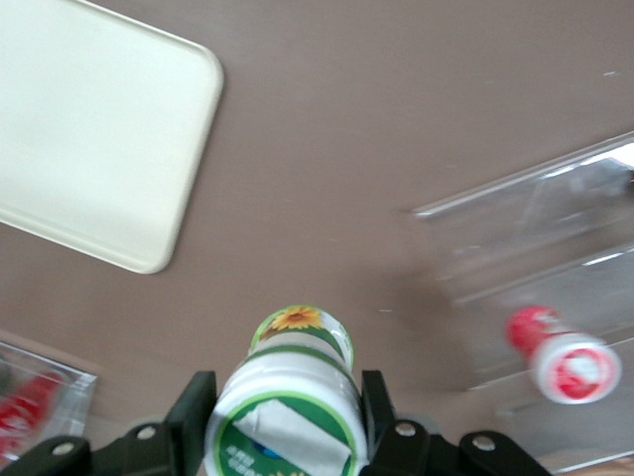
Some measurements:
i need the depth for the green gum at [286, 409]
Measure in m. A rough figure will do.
0.13 m
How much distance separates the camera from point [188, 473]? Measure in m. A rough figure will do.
0.11 m
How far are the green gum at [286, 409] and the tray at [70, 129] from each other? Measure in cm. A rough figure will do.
47 cm
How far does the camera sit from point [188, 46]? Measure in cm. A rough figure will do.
45 cm
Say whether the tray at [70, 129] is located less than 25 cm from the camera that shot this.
no
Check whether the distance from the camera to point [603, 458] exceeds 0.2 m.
yes
